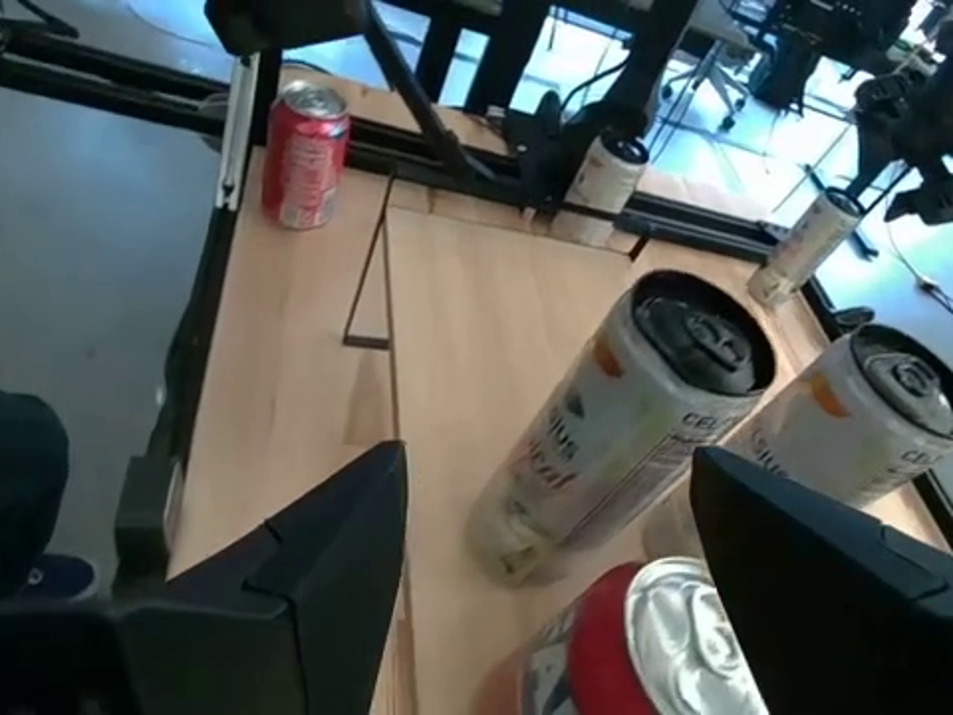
Please work out how wide the slim can @ (668,378) is. A rough figure will do. Tell me briefly. -> Close to 53 millimeters.
Measure the width of the red can @ (306,145) from the image. A rough figure will do. Tell me briefly. -> About 63 millimeters across.
Which one is closer to the lens, the white can @ (826,225) or the red can @ (306,145), in this image? Tell me briefly. -> It looks like the red can is nearer.
